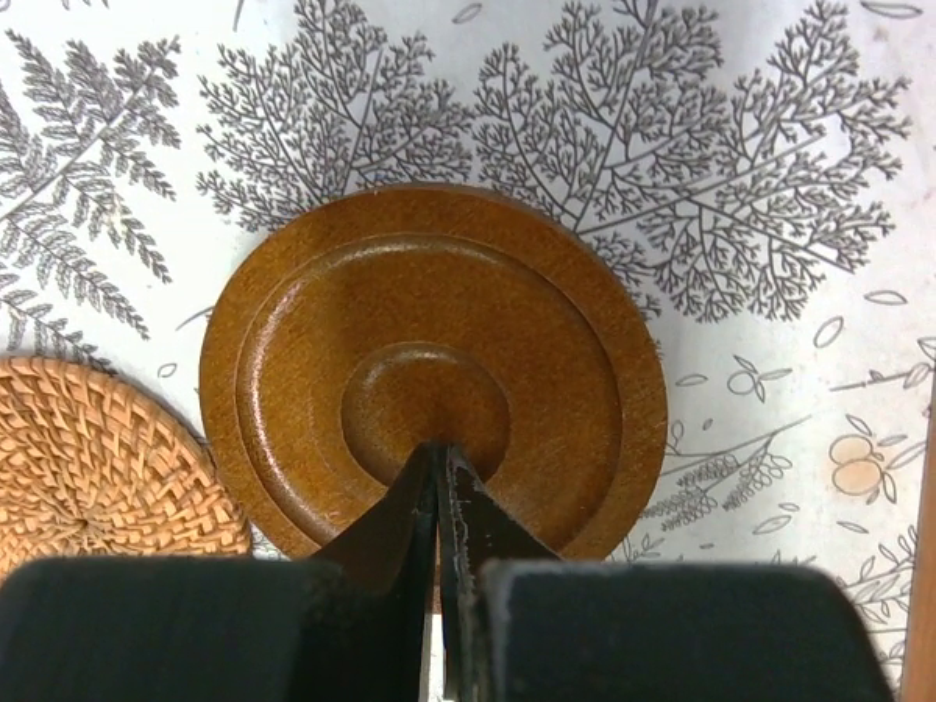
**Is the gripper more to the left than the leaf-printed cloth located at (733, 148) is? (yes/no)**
Yes.

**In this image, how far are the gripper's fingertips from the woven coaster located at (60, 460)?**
4.4 in.

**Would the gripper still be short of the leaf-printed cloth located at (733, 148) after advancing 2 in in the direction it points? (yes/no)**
No.

